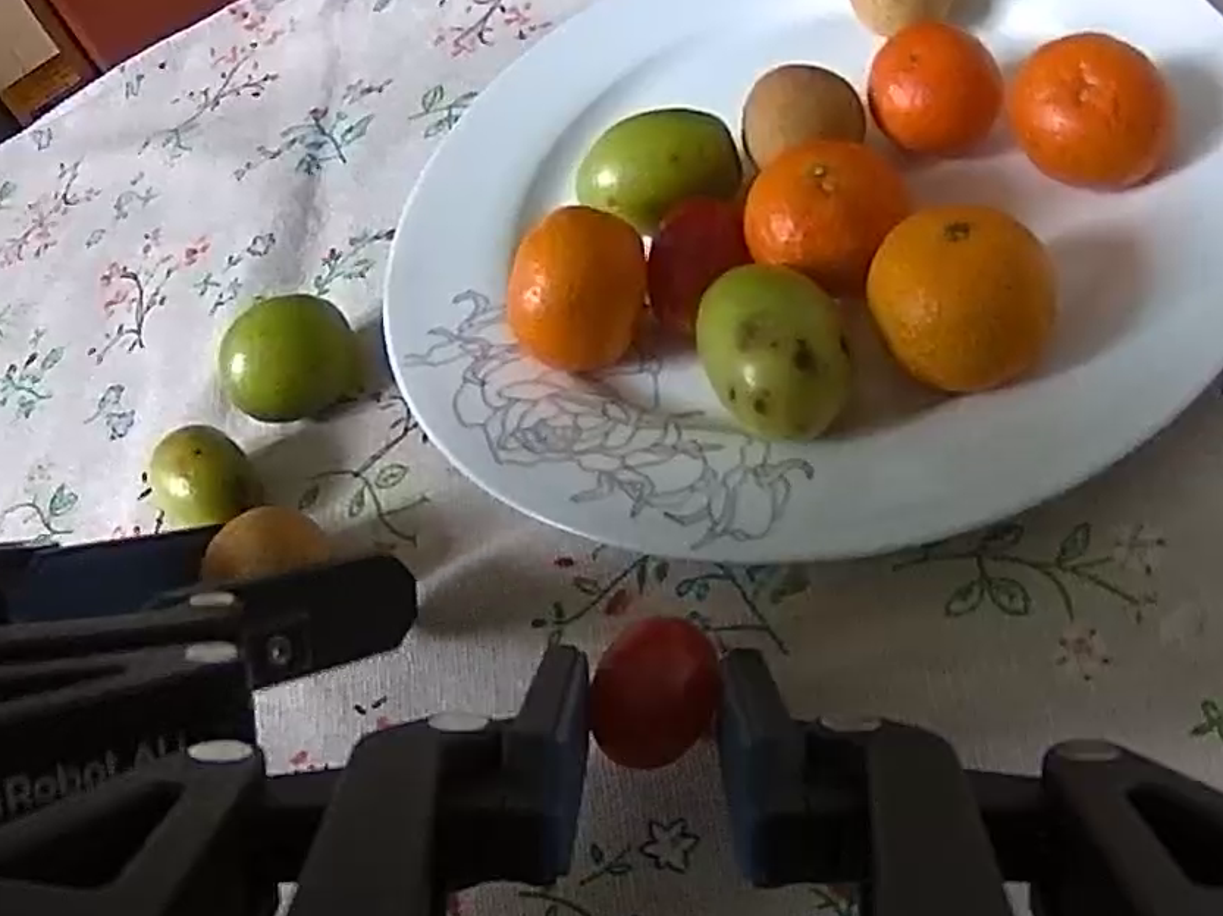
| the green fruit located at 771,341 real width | 0.025 m |
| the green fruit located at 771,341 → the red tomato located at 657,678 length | 0.068 m |
